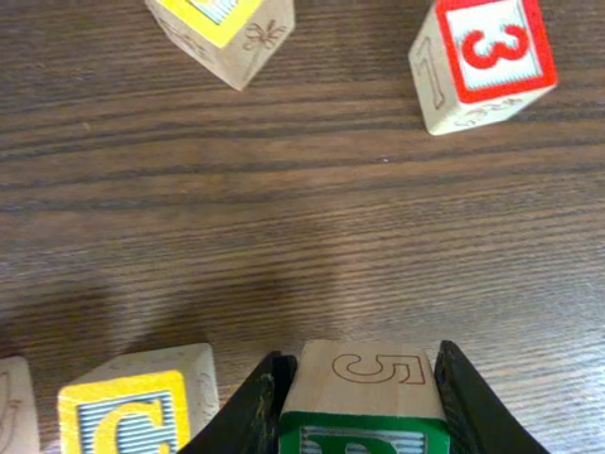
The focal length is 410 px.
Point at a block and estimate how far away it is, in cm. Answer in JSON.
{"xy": [364, 401], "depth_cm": 7.2}
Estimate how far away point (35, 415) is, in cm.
12.3
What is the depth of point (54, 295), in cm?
12.6
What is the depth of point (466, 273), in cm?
13.9
